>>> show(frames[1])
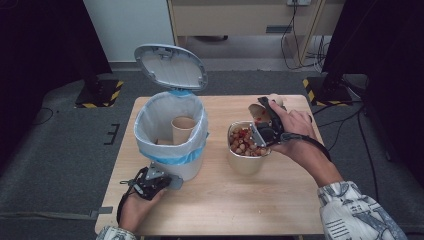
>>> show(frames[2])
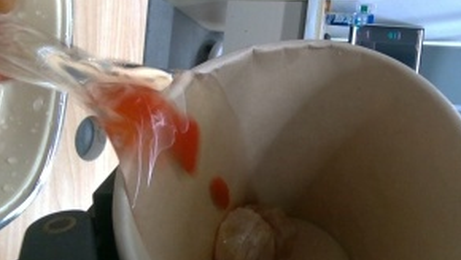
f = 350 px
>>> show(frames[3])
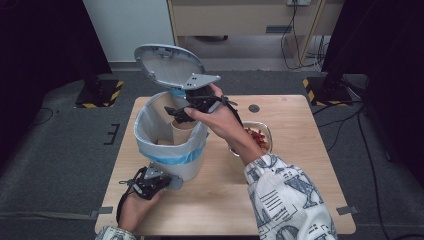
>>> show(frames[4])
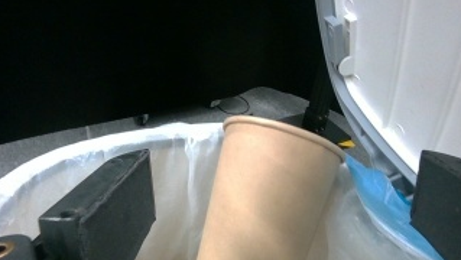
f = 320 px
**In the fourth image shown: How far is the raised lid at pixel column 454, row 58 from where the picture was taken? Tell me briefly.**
It's 11.4 centimetres away.

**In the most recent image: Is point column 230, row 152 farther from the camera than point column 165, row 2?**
no

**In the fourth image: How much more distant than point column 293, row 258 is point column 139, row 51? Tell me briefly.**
118.5 centimetres behind.

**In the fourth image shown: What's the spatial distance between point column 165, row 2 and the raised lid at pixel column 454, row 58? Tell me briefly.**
The distance is about 130.4 centimetres.

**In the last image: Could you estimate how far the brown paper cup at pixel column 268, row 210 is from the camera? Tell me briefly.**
It's about 14.8 centimetres away.

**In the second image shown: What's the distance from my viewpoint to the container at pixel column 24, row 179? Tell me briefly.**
Its depth is about 15.5 centimetres.

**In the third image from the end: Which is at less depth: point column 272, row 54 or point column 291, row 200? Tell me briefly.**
Point column 272, row 54.

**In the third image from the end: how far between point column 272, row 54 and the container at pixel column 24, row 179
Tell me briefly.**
I get 12.5 centimetres.

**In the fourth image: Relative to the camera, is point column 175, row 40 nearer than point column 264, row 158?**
no

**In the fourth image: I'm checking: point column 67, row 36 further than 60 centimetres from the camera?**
yes

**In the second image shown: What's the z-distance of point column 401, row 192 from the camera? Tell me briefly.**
It's 8.9 centimetres away.

